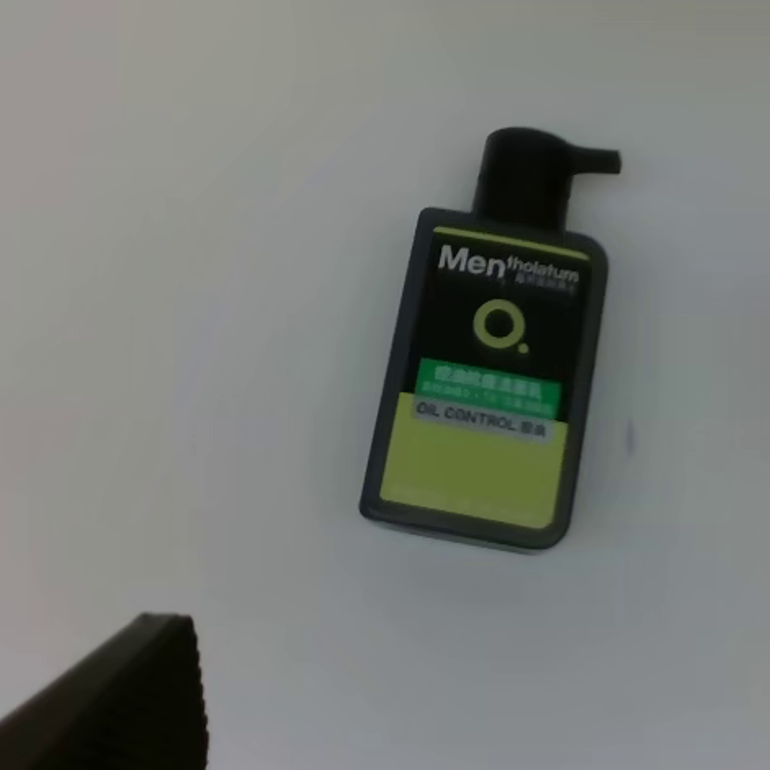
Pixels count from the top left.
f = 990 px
Teleop check — nudging the hand 10 centimetres forward, would it still be short of the dark green pump bottle seen at (483, 394)? -> Yes
So if I just push forward from here, do I pass within 3 centimetres of the dark green pump bottle seen at (483, 394)? -> No
